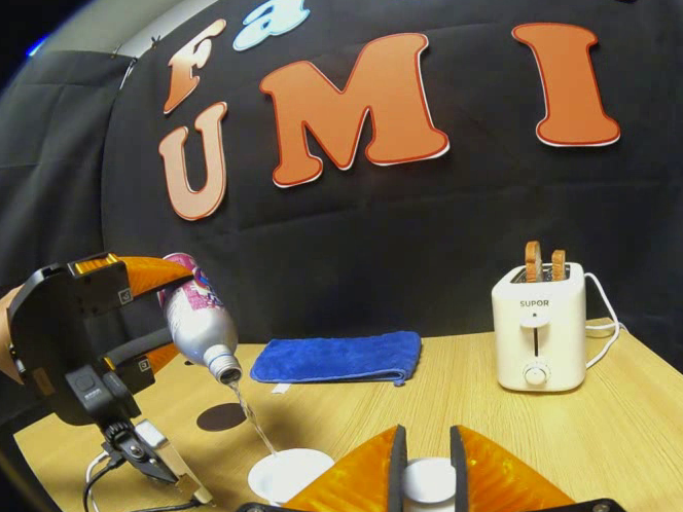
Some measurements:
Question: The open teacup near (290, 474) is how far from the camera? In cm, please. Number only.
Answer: 21.0

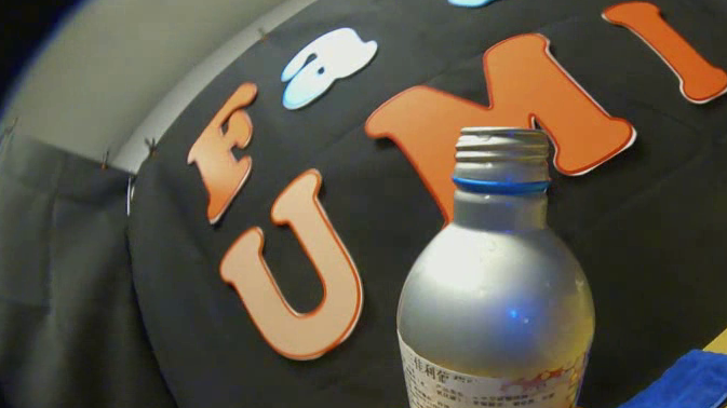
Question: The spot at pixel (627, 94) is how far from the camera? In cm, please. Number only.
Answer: 44.2

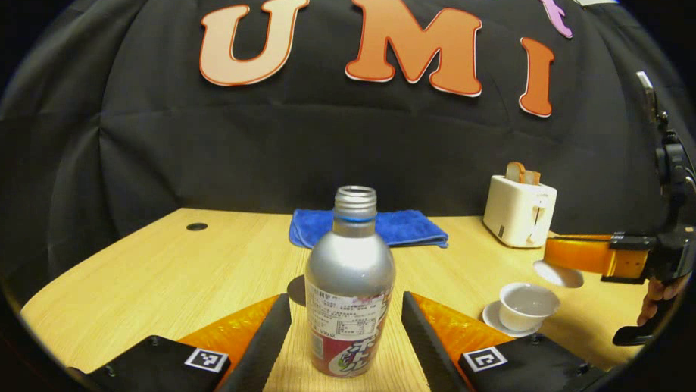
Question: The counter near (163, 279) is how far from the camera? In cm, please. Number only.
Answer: 26.0

